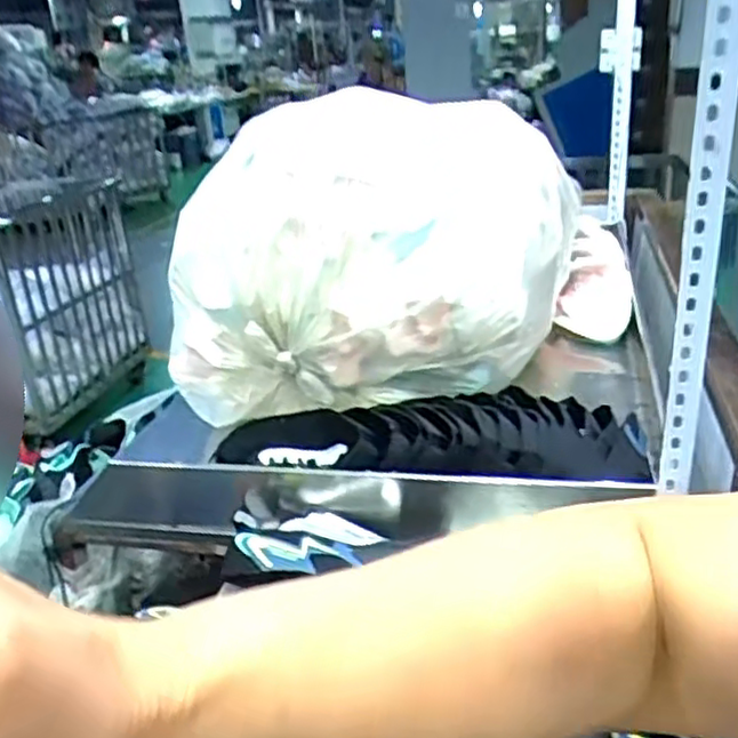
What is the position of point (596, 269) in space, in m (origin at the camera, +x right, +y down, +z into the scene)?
(0.448, -0.196, 1.501)

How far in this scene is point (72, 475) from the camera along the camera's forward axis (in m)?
1.287

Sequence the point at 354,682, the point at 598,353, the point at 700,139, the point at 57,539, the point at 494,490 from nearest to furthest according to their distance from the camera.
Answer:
the point at 354,682 → the point at 700,139 → the point at 494,490 → the point at 57,539 → the point at 598,353

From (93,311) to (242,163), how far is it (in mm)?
1903

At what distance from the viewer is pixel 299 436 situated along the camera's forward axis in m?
0.963

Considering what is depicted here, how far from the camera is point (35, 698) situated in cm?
13.4

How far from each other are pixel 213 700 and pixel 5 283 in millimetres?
2668

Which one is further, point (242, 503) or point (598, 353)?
point (598, 353)

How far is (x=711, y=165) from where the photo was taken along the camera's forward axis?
2.222 feet

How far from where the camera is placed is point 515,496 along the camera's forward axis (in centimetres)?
84.6

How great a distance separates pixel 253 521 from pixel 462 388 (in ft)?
1.154

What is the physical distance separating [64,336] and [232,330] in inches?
73.37

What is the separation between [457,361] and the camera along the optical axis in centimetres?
102.8

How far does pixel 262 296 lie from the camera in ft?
3.307

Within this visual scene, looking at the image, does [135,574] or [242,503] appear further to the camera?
[135,574]

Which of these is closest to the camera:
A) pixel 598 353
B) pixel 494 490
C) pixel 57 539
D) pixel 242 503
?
pixel 494 490

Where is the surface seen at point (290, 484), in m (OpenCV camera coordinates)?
(-0.095, 0.140, 0.923)

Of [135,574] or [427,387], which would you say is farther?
[135,574]

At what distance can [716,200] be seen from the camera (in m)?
0.686

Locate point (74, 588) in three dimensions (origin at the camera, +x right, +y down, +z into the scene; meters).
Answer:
(-0.404, 0.302, 1.049)

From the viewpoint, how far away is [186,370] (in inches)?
42.70

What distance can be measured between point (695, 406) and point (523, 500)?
0.685 ft

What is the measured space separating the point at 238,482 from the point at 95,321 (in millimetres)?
2086
